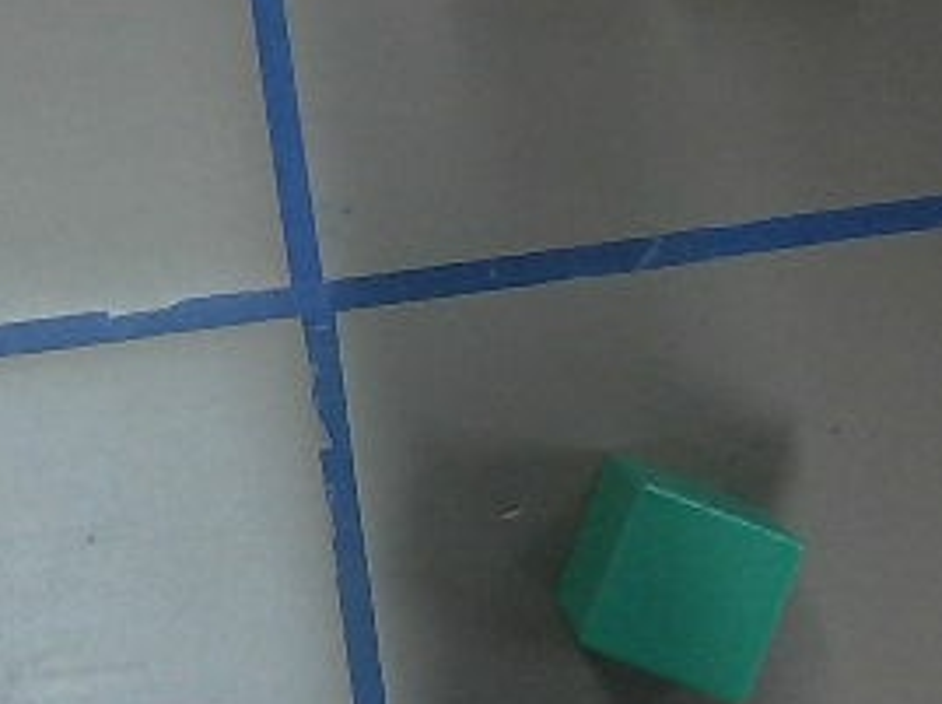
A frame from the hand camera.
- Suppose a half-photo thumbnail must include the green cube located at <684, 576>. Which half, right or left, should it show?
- right
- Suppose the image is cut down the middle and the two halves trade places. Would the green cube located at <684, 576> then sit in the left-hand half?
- yes
